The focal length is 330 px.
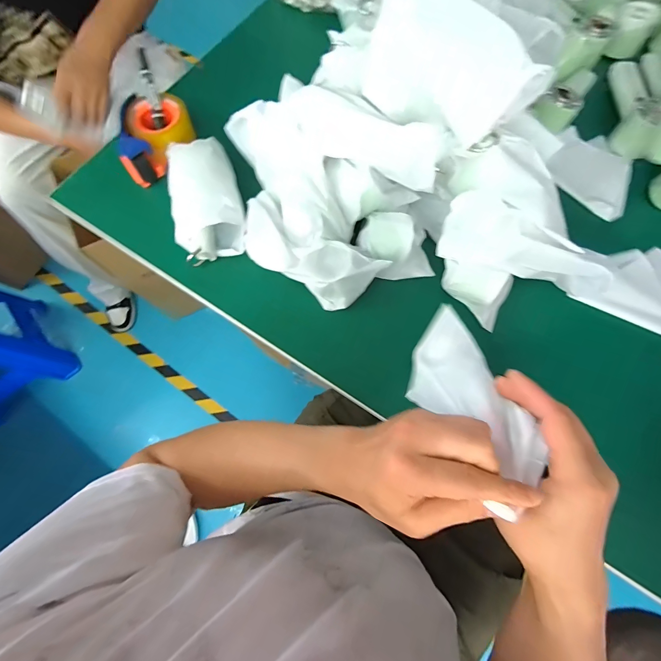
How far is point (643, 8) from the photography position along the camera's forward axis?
59.9cm

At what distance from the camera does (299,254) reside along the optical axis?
455mm

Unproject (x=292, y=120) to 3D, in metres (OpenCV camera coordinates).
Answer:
(-0.049, -0.271, 0.431)

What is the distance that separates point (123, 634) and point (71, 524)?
0.11m

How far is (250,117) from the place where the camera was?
1.610 ft

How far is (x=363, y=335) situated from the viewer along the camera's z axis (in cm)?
57.9

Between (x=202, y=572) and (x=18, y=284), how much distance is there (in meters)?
1.71

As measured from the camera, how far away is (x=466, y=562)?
495 mm

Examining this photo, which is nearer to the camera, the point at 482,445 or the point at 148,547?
the point at 482,445

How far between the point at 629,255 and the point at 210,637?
27.01 inches

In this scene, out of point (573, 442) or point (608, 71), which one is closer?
point (573, 442)

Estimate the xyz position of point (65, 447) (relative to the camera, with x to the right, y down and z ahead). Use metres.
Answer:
(-0.997, 0.441, 1.254)

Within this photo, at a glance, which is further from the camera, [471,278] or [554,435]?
[471,278]

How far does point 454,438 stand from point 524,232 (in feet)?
0.95

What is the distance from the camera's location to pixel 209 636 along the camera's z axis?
0.20 m

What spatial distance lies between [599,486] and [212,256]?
0.51 meters

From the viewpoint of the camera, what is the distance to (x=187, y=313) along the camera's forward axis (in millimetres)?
1275

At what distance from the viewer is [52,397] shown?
124.0cm

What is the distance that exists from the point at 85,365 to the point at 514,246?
4.845ft

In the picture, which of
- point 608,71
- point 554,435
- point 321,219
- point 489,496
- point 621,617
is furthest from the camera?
point 608,71

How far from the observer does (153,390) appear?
1263 millimetres

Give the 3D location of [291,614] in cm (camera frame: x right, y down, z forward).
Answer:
(-2.8, 20.4, 24.0)

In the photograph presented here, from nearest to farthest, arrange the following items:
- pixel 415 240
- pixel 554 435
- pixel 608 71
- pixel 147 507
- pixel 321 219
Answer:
pixel 554 435
pixel 147 507
pixel 321 219
pixel 415 240
pixel 608 71
